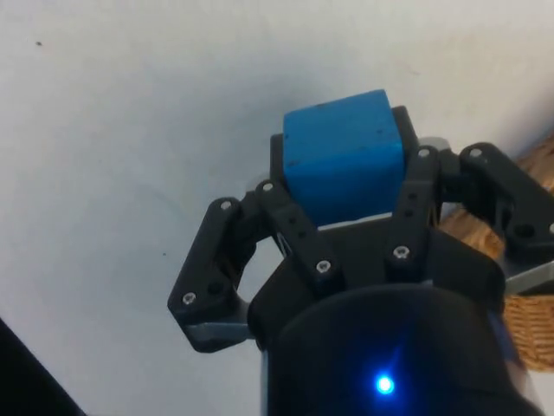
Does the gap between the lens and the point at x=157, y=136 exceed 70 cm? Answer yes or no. No
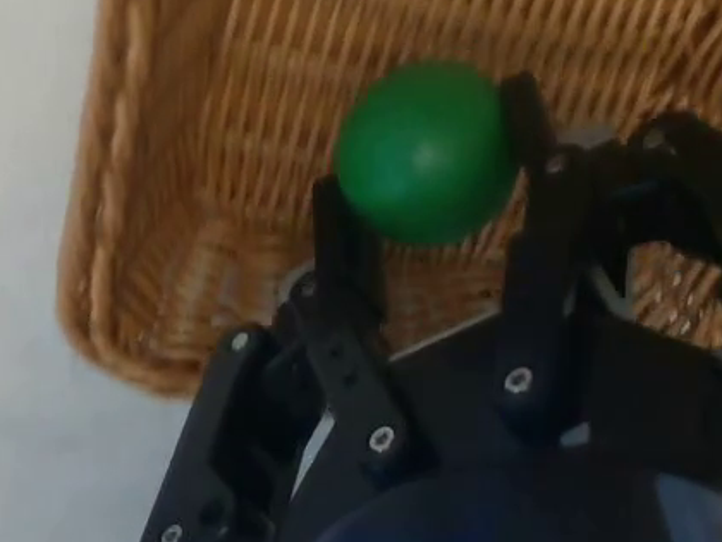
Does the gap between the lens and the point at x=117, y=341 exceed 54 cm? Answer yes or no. No
